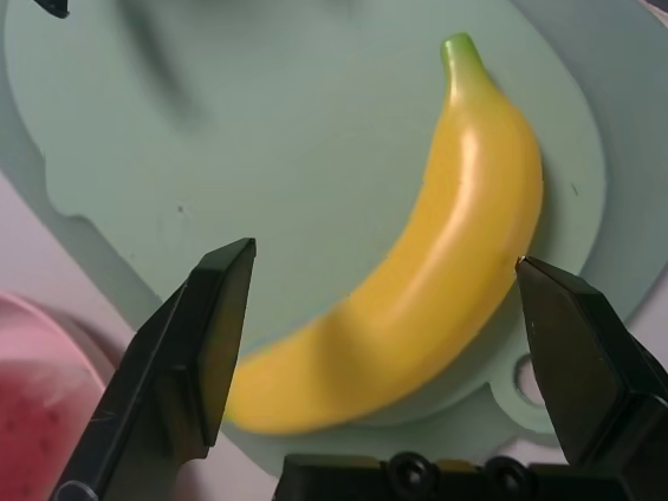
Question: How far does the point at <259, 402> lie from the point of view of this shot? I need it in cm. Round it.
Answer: 16

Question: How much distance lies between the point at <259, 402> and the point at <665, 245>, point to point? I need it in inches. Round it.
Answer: 6

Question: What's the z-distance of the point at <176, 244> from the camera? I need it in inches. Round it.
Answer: 8

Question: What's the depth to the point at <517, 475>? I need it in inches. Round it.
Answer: 2

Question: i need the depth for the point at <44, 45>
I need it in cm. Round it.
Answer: 25

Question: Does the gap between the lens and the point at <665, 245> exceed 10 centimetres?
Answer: Yes

